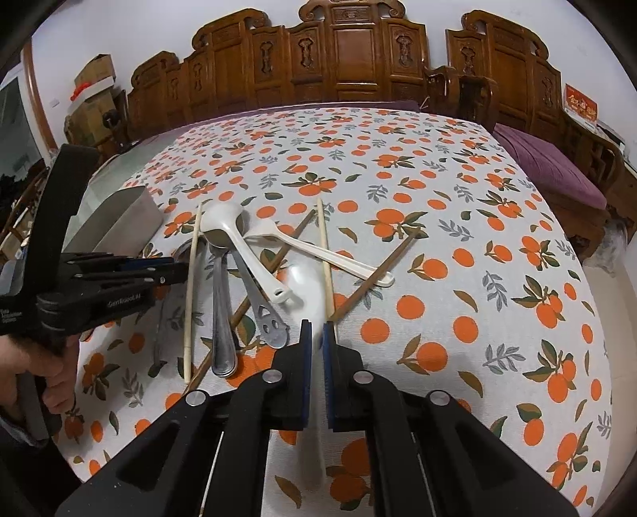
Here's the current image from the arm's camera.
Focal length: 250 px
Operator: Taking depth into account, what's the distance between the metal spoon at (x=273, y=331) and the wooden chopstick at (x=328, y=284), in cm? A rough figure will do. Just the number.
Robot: 5
